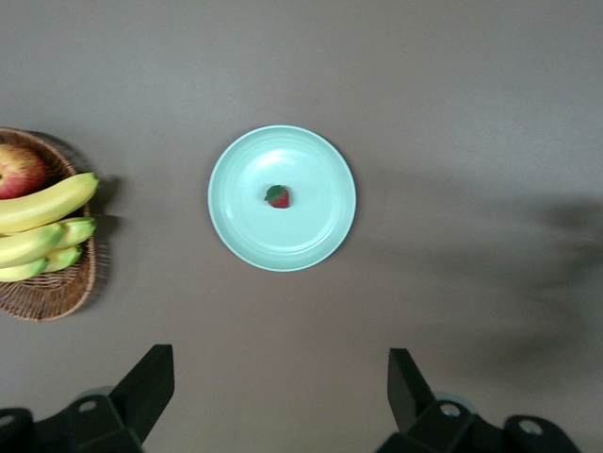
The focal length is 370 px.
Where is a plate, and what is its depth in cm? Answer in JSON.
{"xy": [277, 240], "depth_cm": 52.2}
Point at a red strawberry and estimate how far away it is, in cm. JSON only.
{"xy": [277, 195], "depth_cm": 48.2}
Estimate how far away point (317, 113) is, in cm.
48.6
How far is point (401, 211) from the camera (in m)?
0.512
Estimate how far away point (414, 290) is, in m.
0.539
